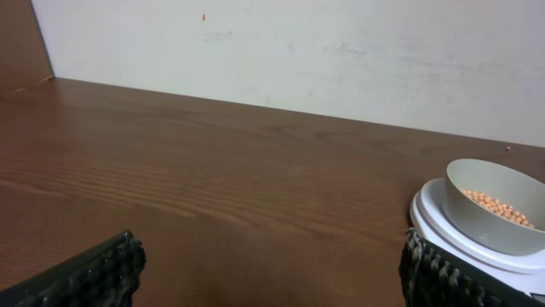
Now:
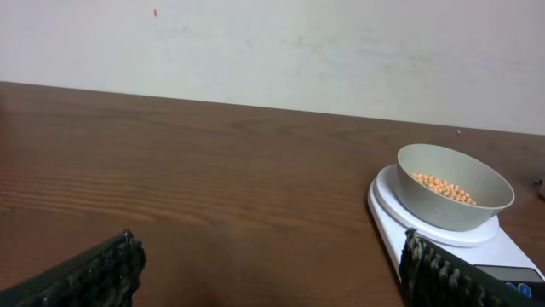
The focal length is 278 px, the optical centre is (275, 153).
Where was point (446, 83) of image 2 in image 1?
[497, 95]
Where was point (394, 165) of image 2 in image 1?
[442, 179]
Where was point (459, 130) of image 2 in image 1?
[508, 146]
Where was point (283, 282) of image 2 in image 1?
[322, 290]
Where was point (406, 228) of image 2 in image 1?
[453, 247]
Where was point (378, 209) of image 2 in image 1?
[422, 223]
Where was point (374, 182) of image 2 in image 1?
[417, 195]
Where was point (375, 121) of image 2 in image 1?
[416, 132]
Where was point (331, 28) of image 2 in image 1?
[376, 35]
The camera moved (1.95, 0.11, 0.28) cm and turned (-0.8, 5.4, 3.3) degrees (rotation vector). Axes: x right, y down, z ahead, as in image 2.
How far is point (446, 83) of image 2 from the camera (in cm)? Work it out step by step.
In image 1: (497, 95)
Lens distortion: small
Without the rotation = (497, 95) rotated by (0.8, -5.4, -3.3) degrees = (454, 84)
Parallax in x = 454 - 446 = 8 px, too small to triangulate
Estimated depth ~ 59.2 cm
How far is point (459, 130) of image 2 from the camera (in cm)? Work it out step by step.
In image 1: (508, 146)
Lens distortion: small
Without the rotation = (508, 146) rotated by (0.8, -5.4, -3.3) degrees = (466, 131)
Parallax in x = 466 - 459 = 7 px, too small to triangulate
Estimated depth ~ 62.7 cm
